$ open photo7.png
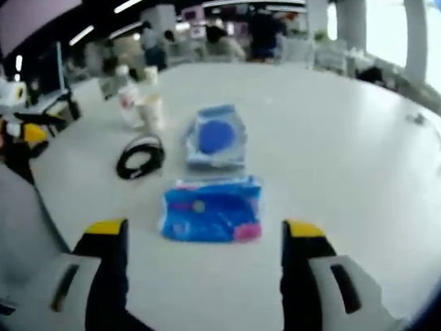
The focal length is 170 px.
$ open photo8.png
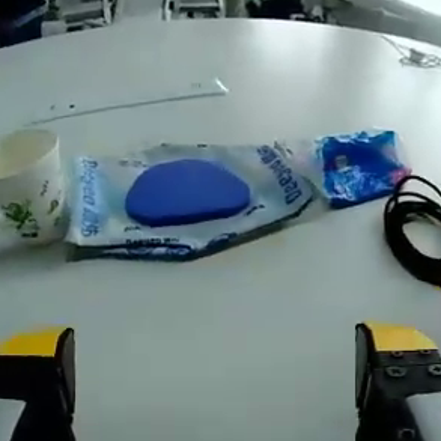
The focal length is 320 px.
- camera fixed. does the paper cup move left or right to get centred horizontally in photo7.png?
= right
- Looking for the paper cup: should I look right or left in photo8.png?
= left
